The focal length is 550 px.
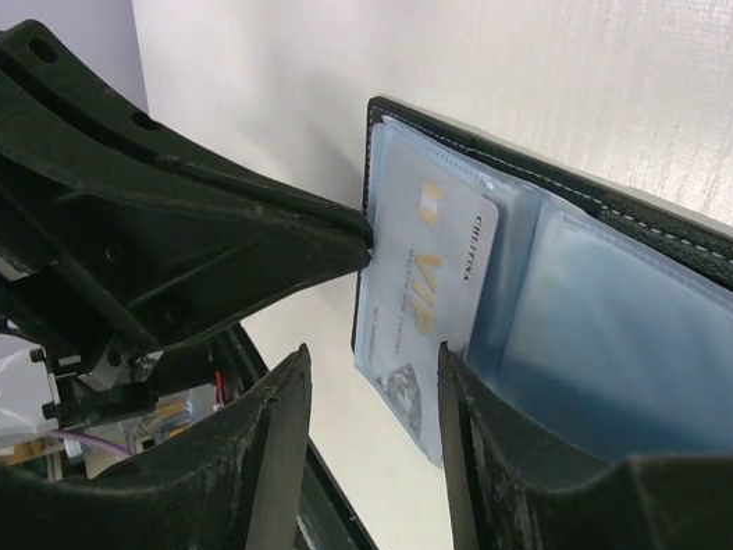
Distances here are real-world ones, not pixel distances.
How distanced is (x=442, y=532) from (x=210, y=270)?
13.2 cm

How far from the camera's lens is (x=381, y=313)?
0.189 meters

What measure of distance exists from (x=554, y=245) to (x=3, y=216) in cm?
14.6

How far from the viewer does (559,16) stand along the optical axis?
11.2cm

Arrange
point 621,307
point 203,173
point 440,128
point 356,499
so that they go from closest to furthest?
point 621,307, point 440,128, point 203,173, point 356,499

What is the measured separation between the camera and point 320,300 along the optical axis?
0.272m

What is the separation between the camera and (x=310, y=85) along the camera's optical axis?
228 mm

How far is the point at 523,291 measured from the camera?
0.424 ft

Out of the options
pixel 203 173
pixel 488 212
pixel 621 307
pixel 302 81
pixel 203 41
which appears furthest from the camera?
pixel 203 41

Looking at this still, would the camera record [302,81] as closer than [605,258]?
No

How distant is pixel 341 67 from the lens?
20.1 centimetres

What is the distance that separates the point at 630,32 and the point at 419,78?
71mm

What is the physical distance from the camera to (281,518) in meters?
0.111

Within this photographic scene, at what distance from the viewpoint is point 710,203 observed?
0.091 metres

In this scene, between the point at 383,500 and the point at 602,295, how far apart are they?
18.2 cm

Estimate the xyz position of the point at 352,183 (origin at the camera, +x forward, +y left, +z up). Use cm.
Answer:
(21.2, 0.5, 3.5)

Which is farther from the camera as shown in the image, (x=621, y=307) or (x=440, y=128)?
(x=440, y=128)

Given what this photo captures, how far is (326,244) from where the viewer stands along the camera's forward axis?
0.177 m

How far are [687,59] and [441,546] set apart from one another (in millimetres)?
190

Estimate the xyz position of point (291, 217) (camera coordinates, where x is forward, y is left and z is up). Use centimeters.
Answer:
(17.6, 2.4, 1.8)

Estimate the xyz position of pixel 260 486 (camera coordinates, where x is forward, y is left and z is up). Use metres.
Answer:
(0.094, 0.018, -0.037)

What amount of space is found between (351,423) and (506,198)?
0.577 feet
